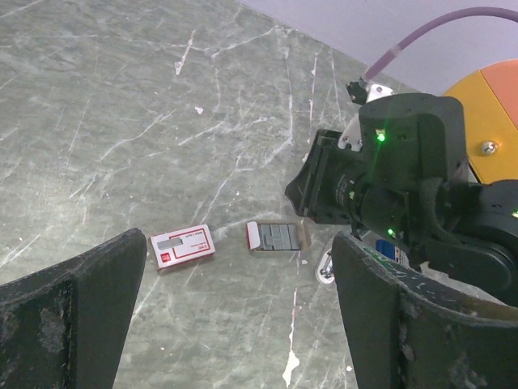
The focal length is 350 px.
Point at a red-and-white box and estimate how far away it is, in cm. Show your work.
Location: (184, 245)
Opposite edges: (154, 253), (211, 237)
Size in the image = √((211 − 154)² + (253 − 237)²) = 59 px
Actual size ≈ 6.8 cm
Distance = focal length × actual size / size in the image = 350 × 6.8 / 59 = 40.3 cm
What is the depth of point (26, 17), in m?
0.454
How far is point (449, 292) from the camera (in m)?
0.085
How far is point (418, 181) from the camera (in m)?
0.257
